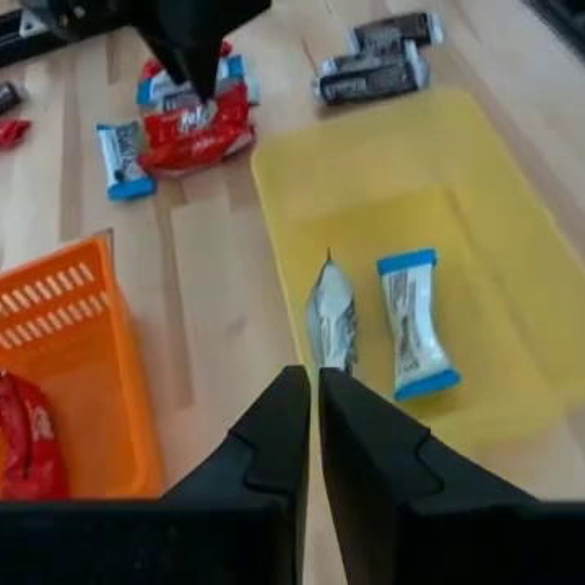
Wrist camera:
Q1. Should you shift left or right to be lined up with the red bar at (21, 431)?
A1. left

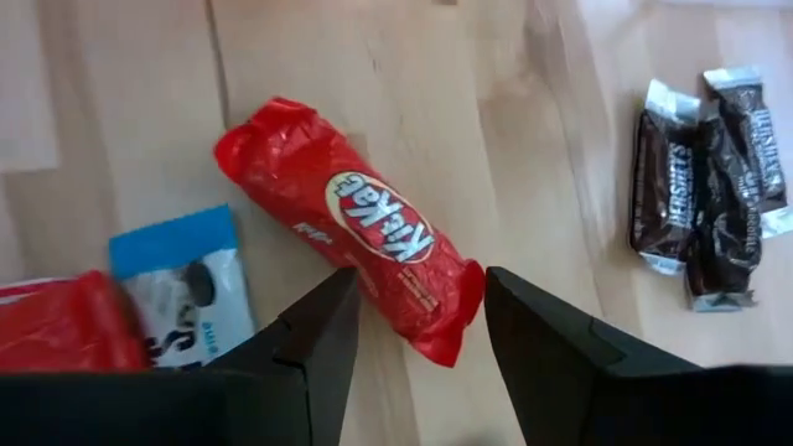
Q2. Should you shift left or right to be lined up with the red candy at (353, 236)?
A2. left

